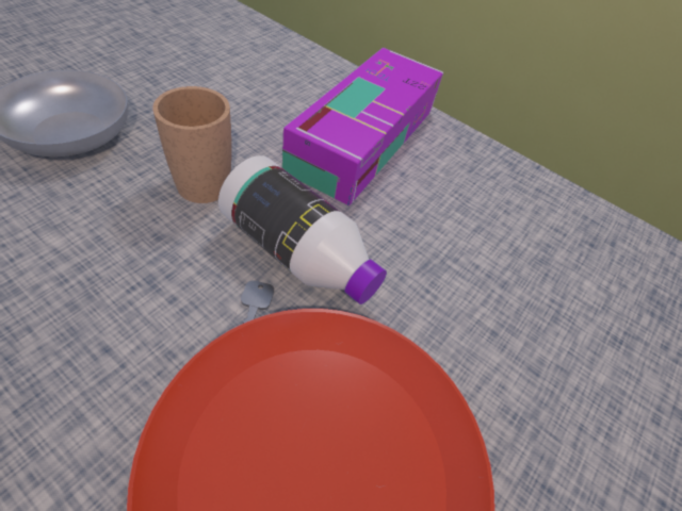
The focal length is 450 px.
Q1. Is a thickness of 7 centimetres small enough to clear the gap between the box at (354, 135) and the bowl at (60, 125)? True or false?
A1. true

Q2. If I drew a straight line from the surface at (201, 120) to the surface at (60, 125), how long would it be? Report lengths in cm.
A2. 15

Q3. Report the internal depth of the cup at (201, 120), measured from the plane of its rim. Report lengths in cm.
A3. 7

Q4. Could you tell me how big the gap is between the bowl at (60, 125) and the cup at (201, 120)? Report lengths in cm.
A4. 6

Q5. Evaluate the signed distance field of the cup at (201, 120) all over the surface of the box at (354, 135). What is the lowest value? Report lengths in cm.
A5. 4

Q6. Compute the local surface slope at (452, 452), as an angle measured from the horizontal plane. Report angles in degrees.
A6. 44

